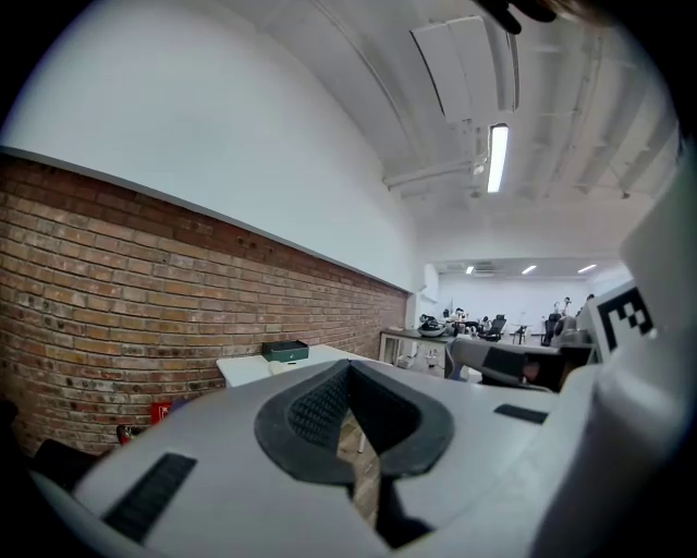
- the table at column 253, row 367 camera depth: 68.5 centimetres
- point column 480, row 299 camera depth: 588.1 centimetres
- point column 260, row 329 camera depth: 88.1 centimetres
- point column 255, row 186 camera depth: 71.3 centimetres
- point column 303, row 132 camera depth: 93.9 centimetres
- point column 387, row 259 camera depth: 208.7 centimetres
